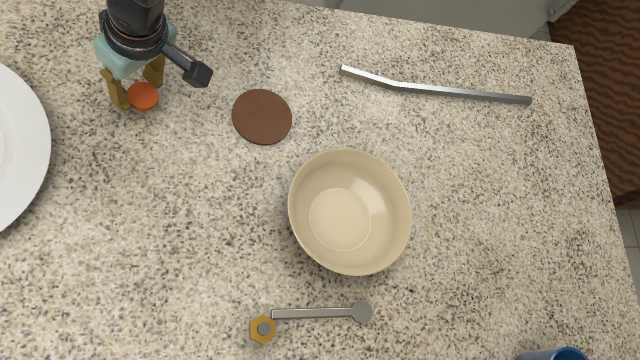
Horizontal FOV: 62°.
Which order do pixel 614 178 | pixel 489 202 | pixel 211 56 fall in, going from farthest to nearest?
1. pixel 614 178
2. pixel 489 202
3. pixel 211 56

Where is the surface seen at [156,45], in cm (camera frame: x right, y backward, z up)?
(-18.2, -59.1, 14.9)

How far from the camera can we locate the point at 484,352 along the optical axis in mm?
768

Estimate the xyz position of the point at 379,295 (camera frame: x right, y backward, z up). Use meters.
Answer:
(0.084, -0.749, -0.162)

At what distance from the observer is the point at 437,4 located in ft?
6.14

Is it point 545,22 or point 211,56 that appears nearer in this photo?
point 211,56

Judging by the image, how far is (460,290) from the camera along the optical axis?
79.0 centimetres

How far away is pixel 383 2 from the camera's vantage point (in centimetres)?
184.5

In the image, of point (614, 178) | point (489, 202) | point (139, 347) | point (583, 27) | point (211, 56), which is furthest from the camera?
point (583, 27)

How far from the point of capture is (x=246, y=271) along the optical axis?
2.307 feet

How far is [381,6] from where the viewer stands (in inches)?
73.41

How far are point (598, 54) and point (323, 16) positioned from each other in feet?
4.87

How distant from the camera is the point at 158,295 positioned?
0.66 m

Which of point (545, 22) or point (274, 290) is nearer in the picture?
point (274, 290)

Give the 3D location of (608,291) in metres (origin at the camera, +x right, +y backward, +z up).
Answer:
(0.472, -0.872, -0.183)

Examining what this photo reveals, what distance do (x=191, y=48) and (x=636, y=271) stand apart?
5.964ft

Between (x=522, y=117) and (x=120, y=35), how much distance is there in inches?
26.98

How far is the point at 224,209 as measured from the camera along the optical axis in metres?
0.72

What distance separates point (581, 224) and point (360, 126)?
41.7 centimetres

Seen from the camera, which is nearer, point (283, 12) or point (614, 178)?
point (283, 12)

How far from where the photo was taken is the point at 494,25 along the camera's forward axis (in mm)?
2011

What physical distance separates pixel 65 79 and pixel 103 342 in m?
0.35

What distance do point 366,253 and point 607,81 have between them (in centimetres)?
157.5
